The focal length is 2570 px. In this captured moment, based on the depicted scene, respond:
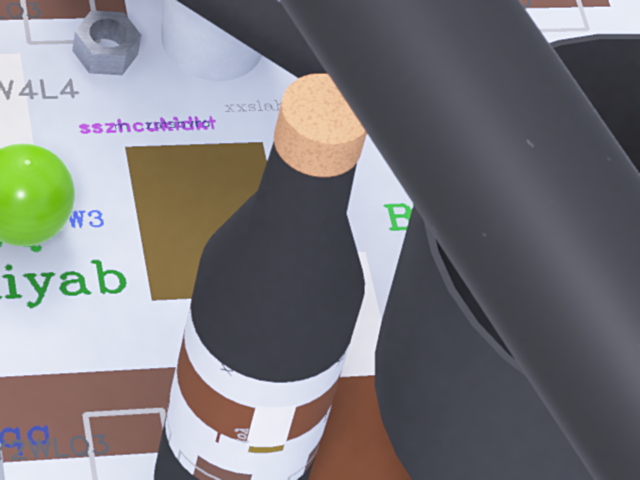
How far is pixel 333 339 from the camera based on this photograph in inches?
35.58

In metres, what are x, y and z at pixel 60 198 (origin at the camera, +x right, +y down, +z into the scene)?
(-0.106, -0.017, 1.051)

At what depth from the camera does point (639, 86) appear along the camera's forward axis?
3.509ft

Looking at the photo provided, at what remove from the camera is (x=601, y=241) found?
0.55 metres

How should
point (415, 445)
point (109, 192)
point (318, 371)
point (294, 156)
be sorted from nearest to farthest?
point (294, 156) < point (318, 371) < point (415, 445) < point (109, 192)

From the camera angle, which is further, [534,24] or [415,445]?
[415,445]

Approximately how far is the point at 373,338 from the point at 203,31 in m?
0.16

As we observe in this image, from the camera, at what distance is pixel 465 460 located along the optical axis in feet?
3.26

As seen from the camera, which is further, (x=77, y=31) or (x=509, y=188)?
(x=77, y=31)

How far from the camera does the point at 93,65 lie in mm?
1134

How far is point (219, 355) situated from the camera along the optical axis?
2.993 ft

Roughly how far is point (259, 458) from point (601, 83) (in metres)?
0.23

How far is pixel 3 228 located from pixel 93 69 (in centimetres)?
11.6

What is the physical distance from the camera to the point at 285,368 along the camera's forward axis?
0.91 metres

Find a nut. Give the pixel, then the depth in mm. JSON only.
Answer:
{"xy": [108, 30], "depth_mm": 1148}

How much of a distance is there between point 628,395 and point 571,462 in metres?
0.42

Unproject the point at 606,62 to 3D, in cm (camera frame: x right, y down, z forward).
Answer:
(11.8, -7.3, 105.6)

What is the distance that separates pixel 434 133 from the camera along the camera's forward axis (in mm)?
559
